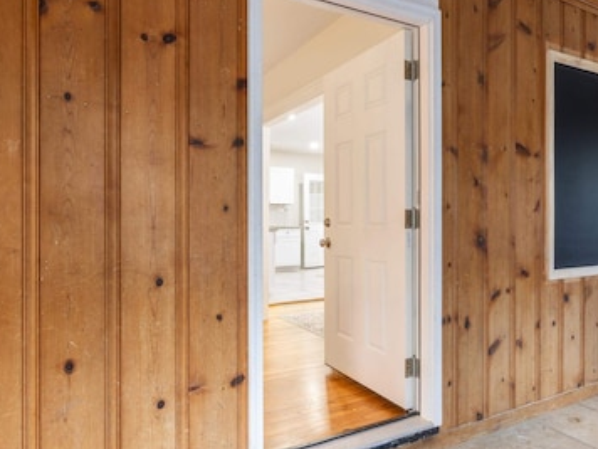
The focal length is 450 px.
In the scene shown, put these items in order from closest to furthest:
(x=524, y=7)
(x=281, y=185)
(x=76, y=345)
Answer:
1. (x=76, y=345)
2. (x=524, y=7)
3. (x=281, y=185)

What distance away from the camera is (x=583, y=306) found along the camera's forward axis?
2789mm

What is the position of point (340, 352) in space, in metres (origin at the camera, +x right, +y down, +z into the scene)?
(0.31, 0.90, 3.17)

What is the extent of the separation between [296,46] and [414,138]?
2.01 m

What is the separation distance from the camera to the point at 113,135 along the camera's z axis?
1.64m

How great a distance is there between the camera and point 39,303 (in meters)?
1.54

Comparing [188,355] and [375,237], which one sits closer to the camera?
[188,355]

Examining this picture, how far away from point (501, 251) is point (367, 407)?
1186 mm

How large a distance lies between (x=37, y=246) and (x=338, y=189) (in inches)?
77.8

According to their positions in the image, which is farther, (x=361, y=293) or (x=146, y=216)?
(x=361, y=293)

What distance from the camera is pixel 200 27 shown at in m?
1.76

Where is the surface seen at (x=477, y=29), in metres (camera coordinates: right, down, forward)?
(0.98, -1.06, 2.39)

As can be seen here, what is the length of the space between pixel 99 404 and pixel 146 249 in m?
0.55

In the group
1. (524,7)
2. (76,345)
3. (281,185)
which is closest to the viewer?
(76,345)

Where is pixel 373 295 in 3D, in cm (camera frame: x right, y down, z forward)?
(47, 43, 272)

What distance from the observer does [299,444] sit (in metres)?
2.14

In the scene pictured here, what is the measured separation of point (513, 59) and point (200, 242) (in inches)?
80.5

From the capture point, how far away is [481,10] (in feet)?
7.85

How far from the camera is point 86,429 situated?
1588 mm

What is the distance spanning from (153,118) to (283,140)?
6710 millimetres

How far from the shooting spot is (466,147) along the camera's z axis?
2.35 m

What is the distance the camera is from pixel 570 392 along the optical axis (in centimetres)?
272
